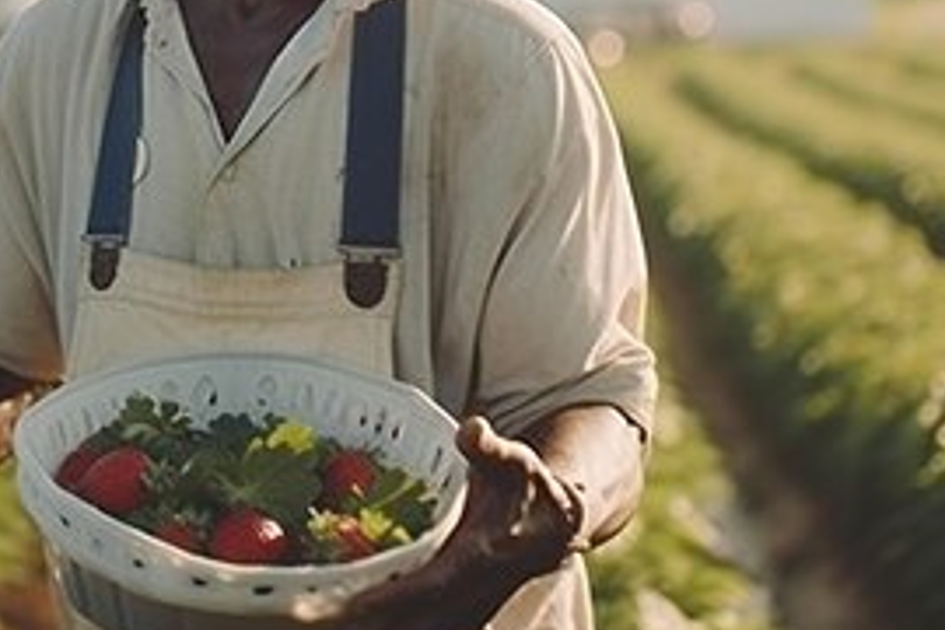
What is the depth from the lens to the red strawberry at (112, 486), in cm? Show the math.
Edge pixels: (75, 485), (148, 485)
True size across the view ≈ 7.9 cm
Size in the image = 148 − 75 = 73 px
Focal length ≈ 1950 px
Depth = focal length × true size ÷ size in the image = 1950 × 7.9 ÷ 73 = 211.0 cm
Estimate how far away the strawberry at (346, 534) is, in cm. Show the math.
Edge pixels: (312, 542), (375, 542)
True size across the view ≈ 6.4 cm
Size in the image = 375 − 312 = 63 px
Depth = focal length × true size ÷ size in the image = 1950 × 6.4 ÷ 63 = 198.1 cm
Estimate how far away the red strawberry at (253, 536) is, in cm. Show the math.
Edge pixels: (207, 542), (289, 542)
True size across the view ≈ 8.5 cm
Size in the image = 289 − 207 = 82 px
Depth = focal length × true size ÷ size in the image = 1950 × 8.5 ÷ 82 = 202.1 cm
